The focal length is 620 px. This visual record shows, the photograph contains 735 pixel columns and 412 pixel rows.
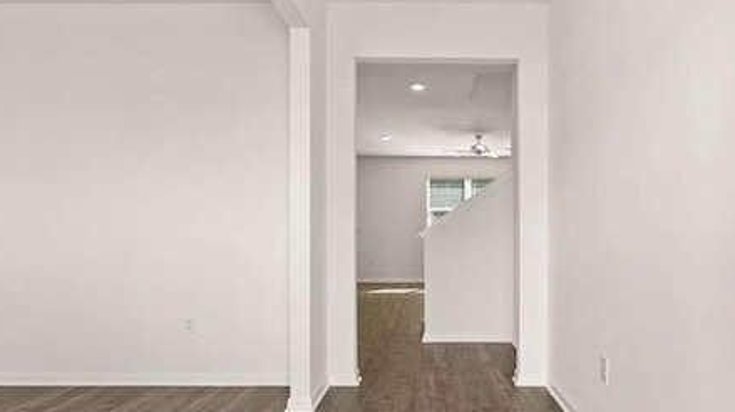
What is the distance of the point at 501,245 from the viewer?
5341 mm

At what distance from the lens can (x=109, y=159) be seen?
421 cm

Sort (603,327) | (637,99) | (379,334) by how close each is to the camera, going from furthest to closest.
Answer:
(379,334) → (603,327) → (637,99)

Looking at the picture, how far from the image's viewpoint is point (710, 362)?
5.07 ft

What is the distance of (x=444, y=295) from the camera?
5.36 meters

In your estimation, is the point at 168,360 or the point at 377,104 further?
the point at 377,104

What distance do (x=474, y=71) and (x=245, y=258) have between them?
7.86 ft

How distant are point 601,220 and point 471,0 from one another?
1912mm

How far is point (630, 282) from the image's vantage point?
7.25ft

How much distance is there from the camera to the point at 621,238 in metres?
2.32

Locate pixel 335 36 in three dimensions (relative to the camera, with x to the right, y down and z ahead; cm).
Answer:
(-19, -109, 404)

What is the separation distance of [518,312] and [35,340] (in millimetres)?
3146

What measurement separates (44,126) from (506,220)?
3544 mm

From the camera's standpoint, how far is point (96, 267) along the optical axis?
4.20 m

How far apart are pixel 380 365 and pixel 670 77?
10.3 ft

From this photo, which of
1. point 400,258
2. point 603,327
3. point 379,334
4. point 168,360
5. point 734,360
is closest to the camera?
point 734,360

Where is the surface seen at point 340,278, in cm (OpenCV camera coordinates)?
(-16, 47, 397)

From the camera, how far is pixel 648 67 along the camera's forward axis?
6.69ft

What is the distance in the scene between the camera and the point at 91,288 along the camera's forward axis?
13.8 feet

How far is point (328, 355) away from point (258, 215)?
1.01 m

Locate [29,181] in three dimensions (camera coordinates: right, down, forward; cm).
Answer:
(-217, -15, 425)

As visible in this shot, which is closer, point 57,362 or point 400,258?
point 57,362

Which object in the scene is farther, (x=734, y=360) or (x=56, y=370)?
(x=56, y=370)
